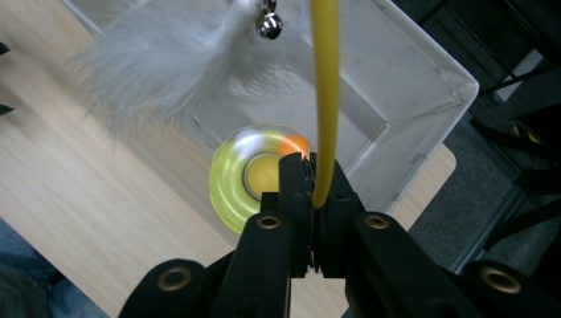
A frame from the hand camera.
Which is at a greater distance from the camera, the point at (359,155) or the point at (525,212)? The point at (525,212).
